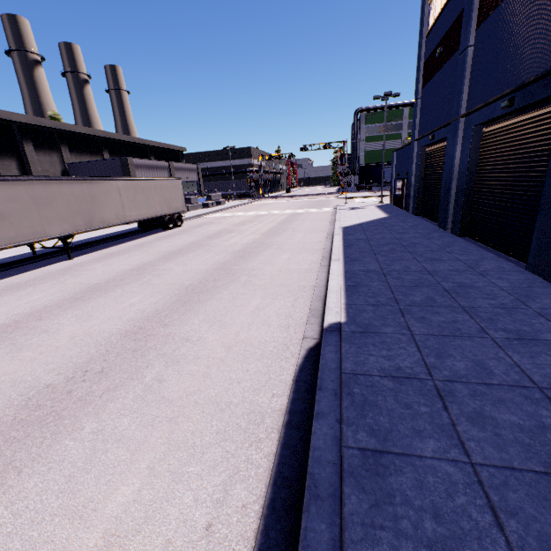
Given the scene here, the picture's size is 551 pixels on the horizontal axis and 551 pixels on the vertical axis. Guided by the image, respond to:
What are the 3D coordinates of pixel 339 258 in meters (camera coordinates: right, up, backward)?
(2.32, 0.60, -10.12)

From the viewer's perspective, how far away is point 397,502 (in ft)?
8.12

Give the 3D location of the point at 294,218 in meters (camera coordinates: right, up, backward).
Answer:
(1.66, 5.07, -24.95)

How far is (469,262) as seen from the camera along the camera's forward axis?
8774 millimetres

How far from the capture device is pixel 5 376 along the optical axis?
519 centimetres

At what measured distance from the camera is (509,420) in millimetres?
3197

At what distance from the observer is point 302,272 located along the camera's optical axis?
9.81m

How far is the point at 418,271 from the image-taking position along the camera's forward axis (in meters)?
8.32

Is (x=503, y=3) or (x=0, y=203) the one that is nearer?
(x=503, y=3)

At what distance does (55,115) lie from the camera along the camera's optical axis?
186ft

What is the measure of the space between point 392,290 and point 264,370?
4.05 meters

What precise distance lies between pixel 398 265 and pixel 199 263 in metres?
7.80

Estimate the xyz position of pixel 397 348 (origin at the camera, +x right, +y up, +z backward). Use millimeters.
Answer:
(2027, -1217, -4675)

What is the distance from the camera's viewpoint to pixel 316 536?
88.9 inches

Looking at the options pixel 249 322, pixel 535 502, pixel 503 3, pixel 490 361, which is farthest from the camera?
pixel 503 3

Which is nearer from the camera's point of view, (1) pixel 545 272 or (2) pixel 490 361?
(2) pixel 490 361

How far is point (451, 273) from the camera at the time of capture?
7.91m

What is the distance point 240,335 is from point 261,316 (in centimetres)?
96

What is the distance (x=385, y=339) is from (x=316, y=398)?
1.94m

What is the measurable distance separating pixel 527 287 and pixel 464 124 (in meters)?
8.98

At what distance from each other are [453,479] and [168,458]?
3029 mm

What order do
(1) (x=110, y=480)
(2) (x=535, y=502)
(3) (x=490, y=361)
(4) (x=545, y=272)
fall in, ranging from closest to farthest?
1. (2) (x=535, y=502)
2. (1) (x=110, y=480)
3. (3) (x=490, y=361)
4. (4) (x=545, y=272)

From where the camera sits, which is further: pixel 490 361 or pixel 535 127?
pixel 535 127
